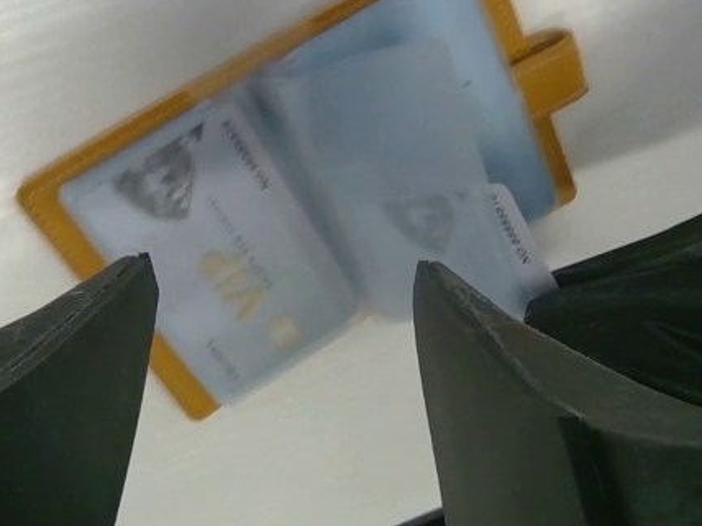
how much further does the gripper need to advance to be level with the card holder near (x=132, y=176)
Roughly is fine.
approx. 5cm
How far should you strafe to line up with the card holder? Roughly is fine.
left by 5cm
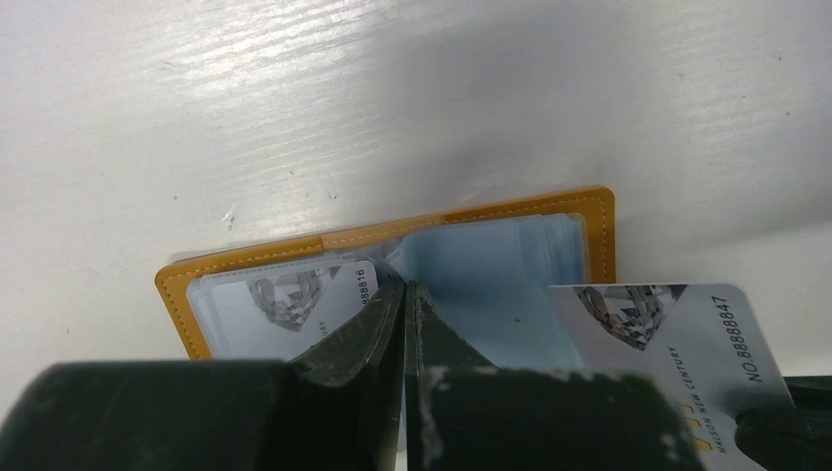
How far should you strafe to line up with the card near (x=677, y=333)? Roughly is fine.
right by 7cm
